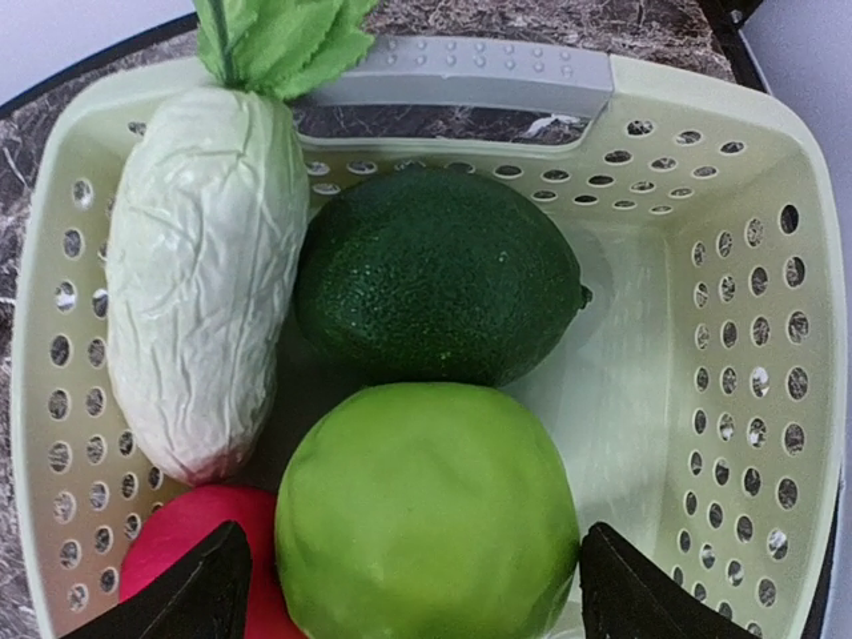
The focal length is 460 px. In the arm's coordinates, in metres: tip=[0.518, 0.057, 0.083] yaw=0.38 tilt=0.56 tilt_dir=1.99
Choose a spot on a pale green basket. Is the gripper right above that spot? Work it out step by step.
Pale green basket: at (799, 334)
Spot straight below the gripper: (415, 551)
Gap right in the image ≈ 0.103 m
Gap up in the image ≈ 0.046 m
Image right, in the arm's axes = (cos(yaw), sin(yaw)) = (cos(0.38), sin(0.38)) = (0.929, 0.371)
Image up, in the arm's axes = (-sin(yaw), cos(yaw)) = (-0.371, 0.929)
Move = gap right * image right + gap up * image up = 0.103 * (0.929, 0.371) + 0.046 * (-0.371, 0.929) = (0.079, 0.081) m
New position = tip + move = (0.518, 0.057) + (0.079, 0.081) = (0.597, 0.138) m
Distance to move = sqrt(0.079^2 + 0.081^2) = 0.113 m
Lined up (within 0.02 m)? 0.113 >= 0.02, so no
